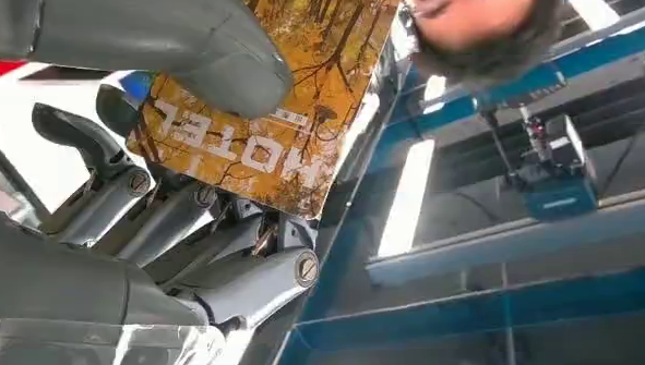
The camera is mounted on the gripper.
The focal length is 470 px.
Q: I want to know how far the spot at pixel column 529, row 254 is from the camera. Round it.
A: Looks like 2.23 m.
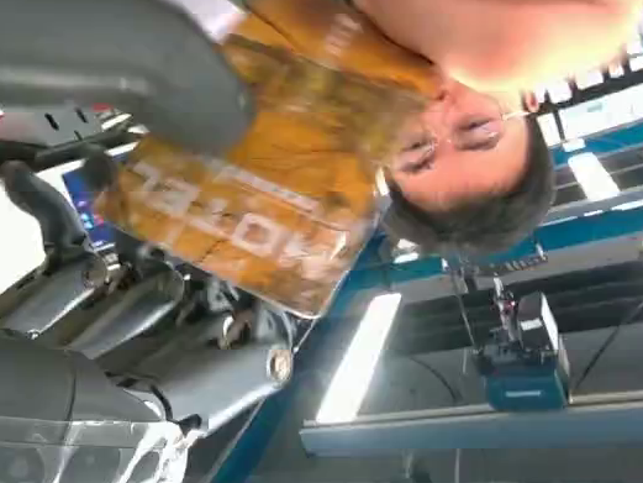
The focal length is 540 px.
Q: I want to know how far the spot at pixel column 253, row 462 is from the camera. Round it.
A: Looks like 2.51 m.
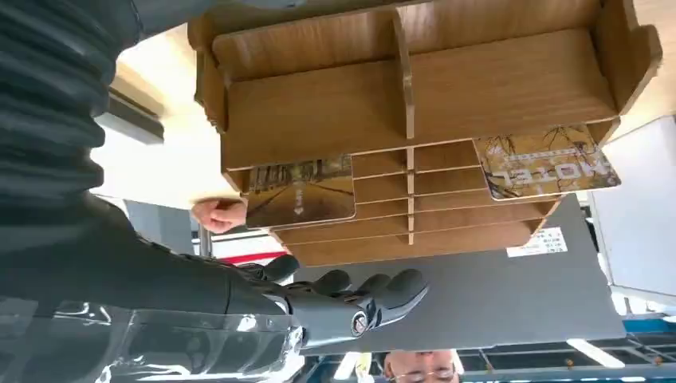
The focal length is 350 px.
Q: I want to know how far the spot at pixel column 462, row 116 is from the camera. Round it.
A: Looks like 0.17 m.
